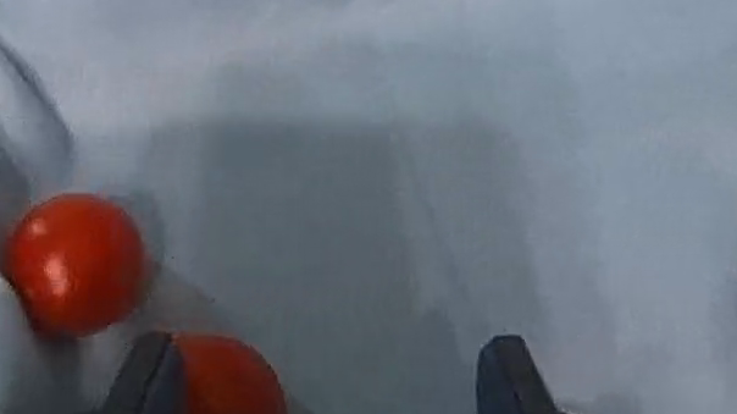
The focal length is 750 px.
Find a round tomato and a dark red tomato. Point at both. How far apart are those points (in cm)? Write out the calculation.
Round tomato: at (236, 406), depth ≈ 12.5 cm
Dark red tomato: at (73, 257), depth ≈ 13.6 cm
Difference in the image plane ≈ 4.1 cm
Depth difference = 13.6 − 12.5 = 1.1 cm
Total distance = √(difference in the image plane² + depth difference²) = √(4.1² + 1.1²) = 4.2 cm
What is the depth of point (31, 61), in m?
0.170
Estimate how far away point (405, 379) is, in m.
0.149
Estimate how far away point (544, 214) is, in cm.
17.0
